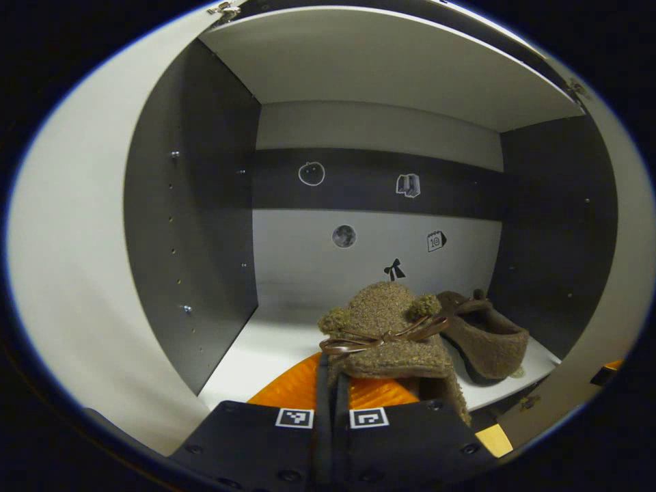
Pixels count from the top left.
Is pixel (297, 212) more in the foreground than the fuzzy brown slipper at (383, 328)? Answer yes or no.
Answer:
no
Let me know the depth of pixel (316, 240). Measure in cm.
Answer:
Estimated at 36.5 cm.
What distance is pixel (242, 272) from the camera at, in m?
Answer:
0.326 m.
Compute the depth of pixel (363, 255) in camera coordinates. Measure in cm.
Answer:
That's 36.7 cm.
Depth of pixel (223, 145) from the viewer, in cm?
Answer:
Approximately 22.8 cm.
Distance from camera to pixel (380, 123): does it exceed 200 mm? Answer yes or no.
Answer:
yes
